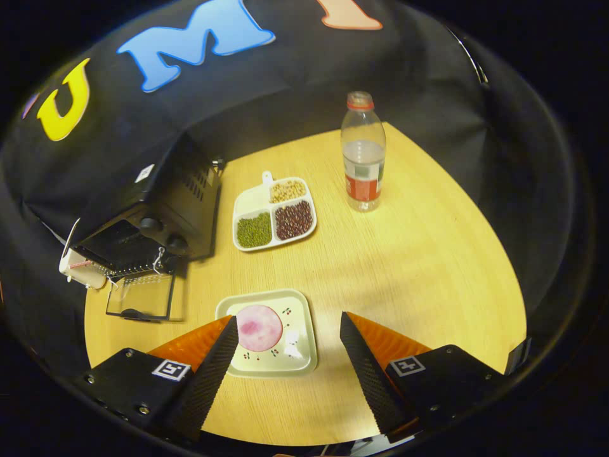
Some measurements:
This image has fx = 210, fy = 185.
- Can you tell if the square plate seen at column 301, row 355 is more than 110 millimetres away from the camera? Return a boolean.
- true
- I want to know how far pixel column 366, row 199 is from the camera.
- 326 millimetres
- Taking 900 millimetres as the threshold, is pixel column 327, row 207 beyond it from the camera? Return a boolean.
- false
